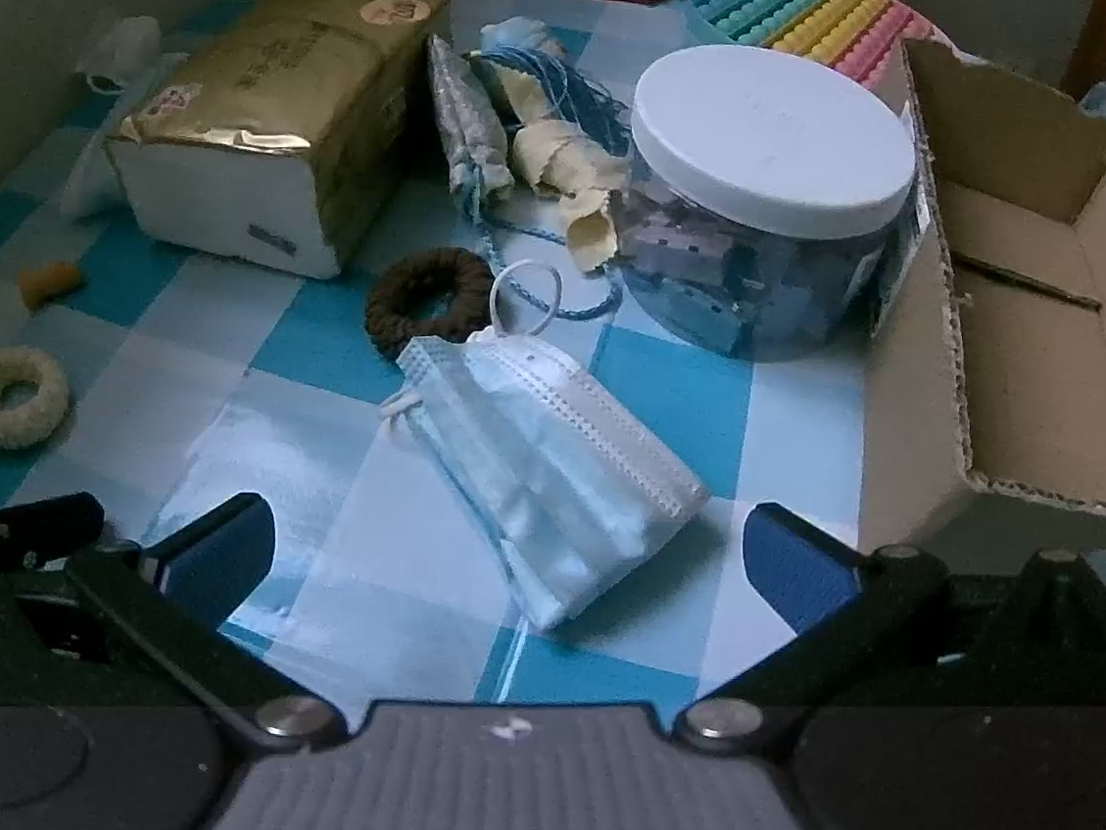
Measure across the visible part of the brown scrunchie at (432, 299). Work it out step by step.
Physical size ≈ 4.5 cm
Edge pixels: (363, 320), (493, 280)
Size in pixels = √((493 − 363)² + (320 − 280)²) = 136 px
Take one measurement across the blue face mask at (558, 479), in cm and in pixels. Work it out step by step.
Physical size ≈ 7.6 cm
Edge pixels: (455, 344), (630, 572)
Size in pixels = √((630 − 455)² + (572 − 344)²) = 287 px
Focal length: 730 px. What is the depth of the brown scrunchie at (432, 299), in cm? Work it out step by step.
Distance from the camera = focal length × physical size / size in pixels = 730 × 4.5 / 136 = 24.2 cm
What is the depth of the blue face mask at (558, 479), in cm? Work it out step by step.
Distance from the camera = focal length × physical size / size in pixels = 730 × 7.6 / 287 = 19.3 cm
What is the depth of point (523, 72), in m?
0.295
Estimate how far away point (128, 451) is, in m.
0.211
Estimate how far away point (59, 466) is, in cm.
20.5
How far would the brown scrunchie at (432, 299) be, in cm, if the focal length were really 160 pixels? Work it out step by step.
Distance from the camera = focal length × physical size / size in pixels = 160 × 4.5 / 136 = 5.3 cm
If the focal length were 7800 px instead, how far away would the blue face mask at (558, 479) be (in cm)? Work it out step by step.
Distance from the camera = focal length × physical size / size in pixels = 7800 × 7.6 / 287 = 206.6 cm
